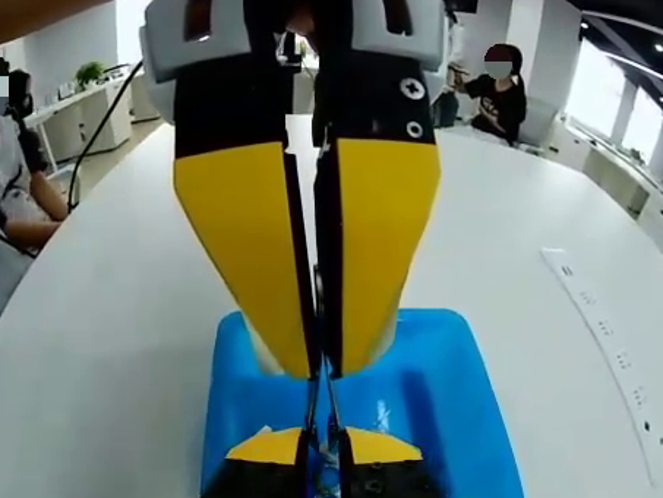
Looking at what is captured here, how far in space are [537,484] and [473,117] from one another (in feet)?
7.301

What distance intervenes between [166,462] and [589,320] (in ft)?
1.205

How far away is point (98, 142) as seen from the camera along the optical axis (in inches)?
97.94

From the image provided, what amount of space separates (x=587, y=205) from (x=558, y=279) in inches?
15.58

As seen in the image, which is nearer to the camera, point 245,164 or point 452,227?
point 245,164

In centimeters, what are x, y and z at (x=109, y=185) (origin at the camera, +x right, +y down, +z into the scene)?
(-31.0, -10.1, 34.8)

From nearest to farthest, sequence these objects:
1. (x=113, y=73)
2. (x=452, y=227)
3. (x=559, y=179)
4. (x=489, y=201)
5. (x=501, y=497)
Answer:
(x=501, y=497), (x=452, y=227), (x=489, y=201), (x=559, y=179), (x=113, y=73)

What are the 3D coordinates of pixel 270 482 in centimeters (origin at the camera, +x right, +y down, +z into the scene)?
(-1.6, 6.0, 6.2)

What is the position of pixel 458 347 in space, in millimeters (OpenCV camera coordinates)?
(65, 48, 141)

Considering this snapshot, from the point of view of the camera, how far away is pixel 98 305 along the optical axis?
0.622 feet

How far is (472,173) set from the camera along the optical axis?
1.519 feet

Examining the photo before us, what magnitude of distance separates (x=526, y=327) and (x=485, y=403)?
0.139m

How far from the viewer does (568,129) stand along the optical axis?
7.230ft

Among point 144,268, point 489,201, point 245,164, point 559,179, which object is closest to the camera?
point 245,164

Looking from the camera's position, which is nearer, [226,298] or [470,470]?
[470,470]

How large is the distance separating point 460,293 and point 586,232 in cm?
35.3

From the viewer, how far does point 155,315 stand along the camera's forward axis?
191mm

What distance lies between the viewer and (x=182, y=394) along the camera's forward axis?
0.149 m

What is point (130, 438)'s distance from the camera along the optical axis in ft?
0.394

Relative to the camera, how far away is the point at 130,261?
231 millimetres

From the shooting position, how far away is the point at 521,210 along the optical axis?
38.6 centimetres

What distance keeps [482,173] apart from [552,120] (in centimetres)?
196.8

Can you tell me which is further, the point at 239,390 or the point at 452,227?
the point at 452,227
